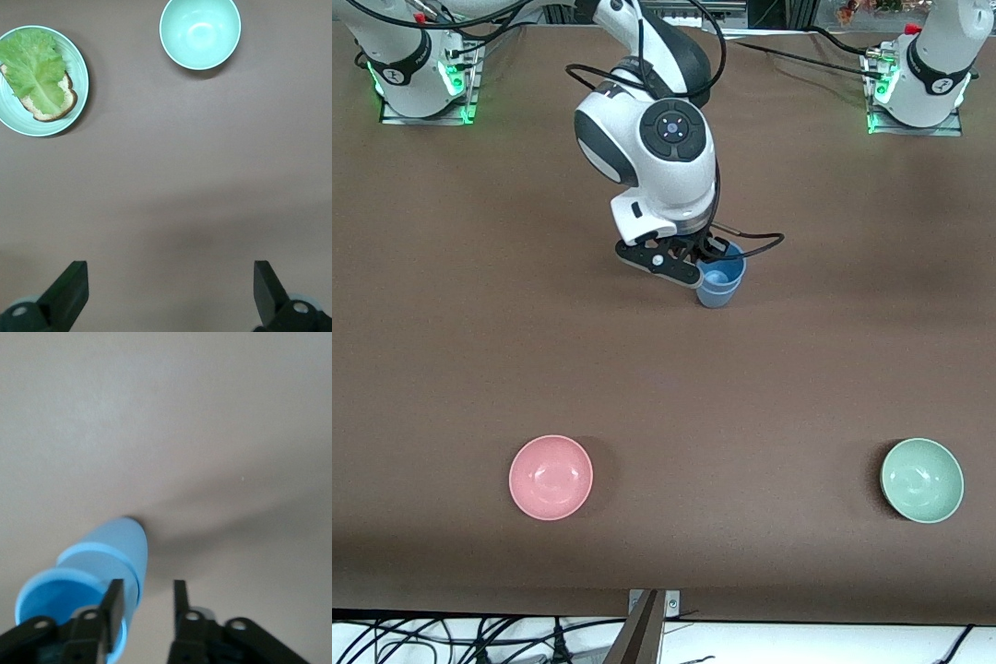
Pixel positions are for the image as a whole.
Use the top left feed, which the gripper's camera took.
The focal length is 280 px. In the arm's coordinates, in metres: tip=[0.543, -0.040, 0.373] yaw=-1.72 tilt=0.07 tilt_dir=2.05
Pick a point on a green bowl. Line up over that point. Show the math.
Green bowl: at (201, 28)
Going straight down, the gripper lands at: (194, 167)
Error right in the image ≈ 0.017 m
Error up in the image ≈ 0.251 m
Image right, in the arm's axes = (cos(yaw), sin(yaw)) = (cos(-1.72), sin(-1.72)) = (-0.149, -0.989)
Image up, in the arm's axes = (-sin(yaw), cos(yaw)) = (0.989, -0.149)
Move = error right · image right + error up · image up = 0.017 · (-0.149, -0.989) + 0.251 · (0.989, -0.149) = (0.246, -0.054) m
Target = tip + move = (0.543, -0.040) + (0.246, -0.054) = (0.789, -0.094) m
Length of the move = √(0.246² + (-0.054)²) = 0.252 m
Already lined up (within 0.02 m)? 0.252 ≥ 0.02, so no
